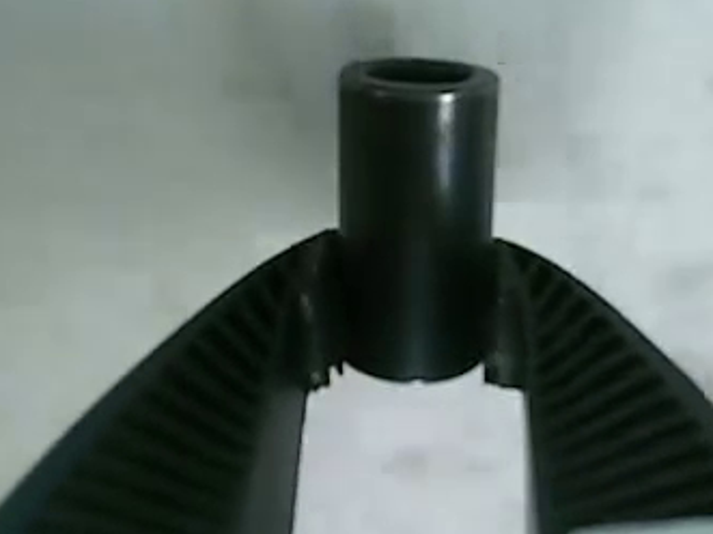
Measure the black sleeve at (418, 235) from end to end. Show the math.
True size ≈ 3.9 cm
Edge pixels: (418, 59), (418, 380)
Size in the image = 380 - 59 = 321 px
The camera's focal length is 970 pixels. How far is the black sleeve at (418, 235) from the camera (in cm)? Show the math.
Depth = focal length · true size / size in the image = 970 · 3.9 / 321 = 11.8 cm
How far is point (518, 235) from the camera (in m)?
0.13
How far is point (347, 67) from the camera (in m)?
0.12
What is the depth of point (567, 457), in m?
0.09
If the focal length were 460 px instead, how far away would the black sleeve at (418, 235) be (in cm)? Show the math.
Depth = focal length · true size / size in the image = 460 · 3.9 / 321 = 5.6 cm
